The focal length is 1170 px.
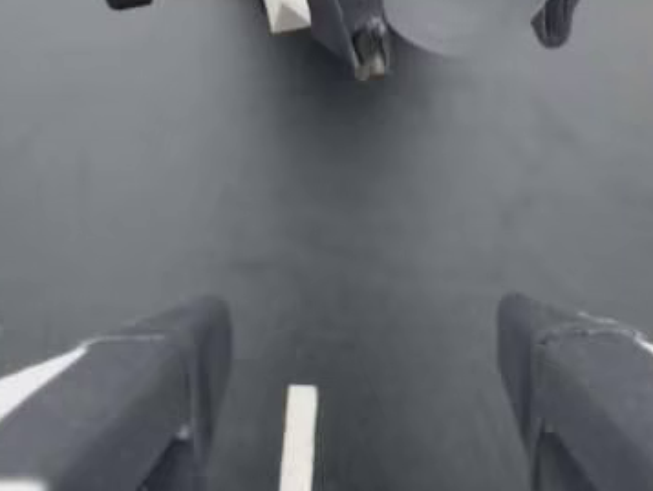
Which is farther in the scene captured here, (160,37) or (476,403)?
(160,37)

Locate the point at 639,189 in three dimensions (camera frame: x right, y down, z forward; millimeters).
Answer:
(121, -22, 446)

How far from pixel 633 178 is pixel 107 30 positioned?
0.781ft

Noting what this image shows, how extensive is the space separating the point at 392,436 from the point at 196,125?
0.173m

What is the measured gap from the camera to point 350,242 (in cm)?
41.9

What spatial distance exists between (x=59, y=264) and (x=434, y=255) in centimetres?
13.1

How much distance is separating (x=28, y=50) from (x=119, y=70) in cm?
4.2

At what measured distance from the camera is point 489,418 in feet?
1.179

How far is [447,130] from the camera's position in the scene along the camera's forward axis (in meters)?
0.472

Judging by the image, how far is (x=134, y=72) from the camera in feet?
1.635

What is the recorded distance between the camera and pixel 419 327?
15.32 inches

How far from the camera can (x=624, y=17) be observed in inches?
21.33

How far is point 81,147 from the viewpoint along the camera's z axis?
1.503 feet

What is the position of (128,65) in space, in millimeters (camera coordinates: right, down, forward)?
(-84, -77, 502)

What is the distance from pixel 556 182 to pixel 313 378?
0.138 meters

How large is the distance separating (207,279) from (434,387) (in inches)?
3.52

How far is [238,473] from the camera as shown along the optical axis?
0.343m

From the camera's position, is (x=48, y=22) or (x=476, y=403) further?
(x=48, y=22)

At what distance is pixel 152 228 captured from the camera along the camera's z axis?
1.390 feet

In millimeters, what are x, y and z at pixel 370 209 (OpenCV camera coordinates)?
(16, -13, 433)
